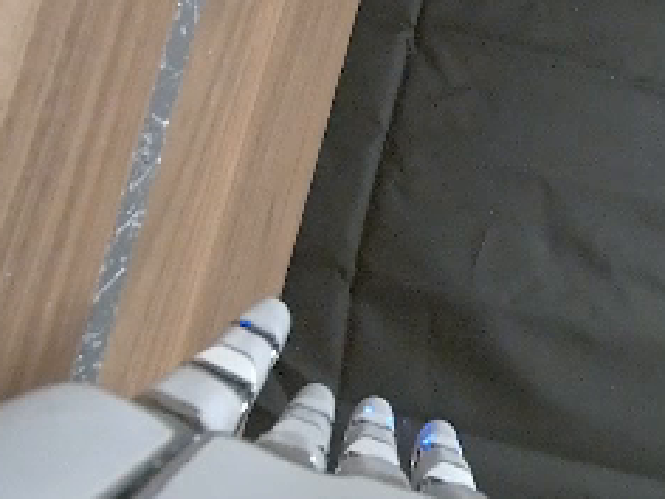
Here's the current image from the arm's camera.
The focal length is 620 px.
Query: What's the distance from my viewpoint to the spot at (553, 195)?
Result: 47.7 cm
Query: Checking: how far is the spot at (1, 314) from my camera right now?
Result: 18.7 cm
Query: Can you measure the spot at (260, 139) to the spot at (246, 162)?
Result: 2.5 cm
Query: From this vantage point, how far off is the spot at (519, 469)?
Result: 44.8 cm
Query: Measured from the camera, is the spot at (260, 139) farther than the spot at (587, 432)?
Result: no
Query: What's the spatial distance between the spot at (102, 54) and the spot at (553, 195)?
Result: 36.4 cm
